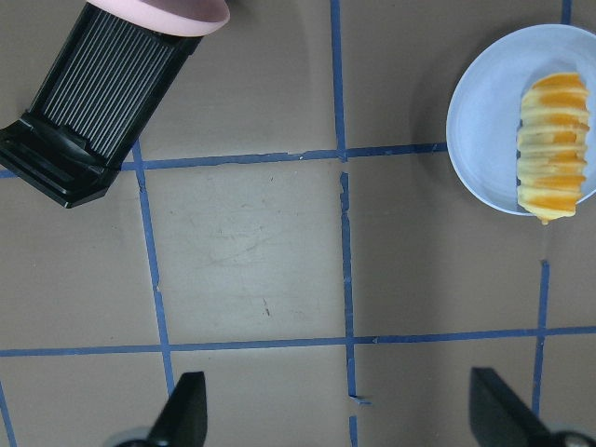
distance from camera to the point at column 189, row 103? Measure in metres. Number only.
0.491
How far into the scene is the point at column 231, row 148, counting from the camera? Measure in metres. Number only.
0.502
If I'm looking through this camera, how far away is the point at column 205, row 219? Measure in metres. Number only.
0.523
